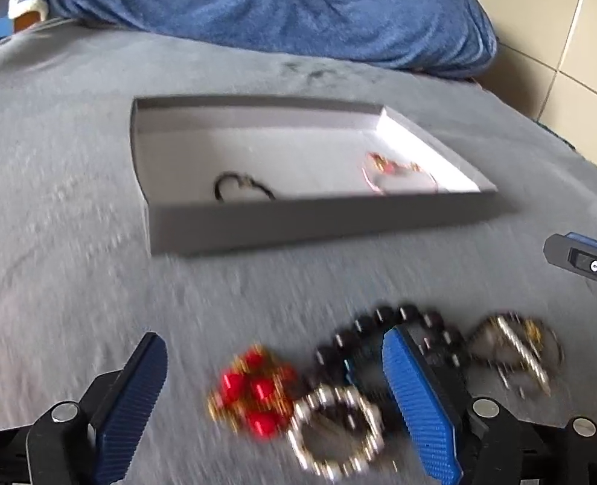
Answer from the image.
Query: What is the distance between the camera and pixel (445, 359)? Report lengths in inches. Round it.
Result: Maybe 7in.
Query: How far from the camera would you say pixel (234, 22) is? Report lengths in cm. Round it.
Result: Somewhere near 81cm.
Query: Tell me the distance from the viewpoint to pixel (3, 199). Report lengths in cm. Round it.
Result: Somewhere near 21cm.
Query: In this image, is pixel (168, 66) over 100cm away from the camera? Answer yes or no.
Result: No.
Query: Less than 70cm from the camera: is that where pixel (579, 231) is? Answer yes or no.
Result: Yes.
